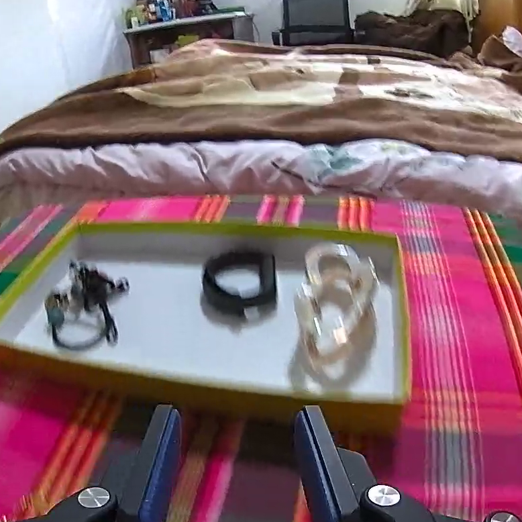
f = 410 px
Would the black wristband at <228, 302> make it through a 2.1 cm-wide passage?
No
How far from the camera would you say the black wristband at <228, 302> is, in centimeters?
I'd estimate 27.7 cm.
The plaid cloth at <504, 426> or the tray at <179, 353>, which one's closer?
The plaid cloth is nearer the lens.
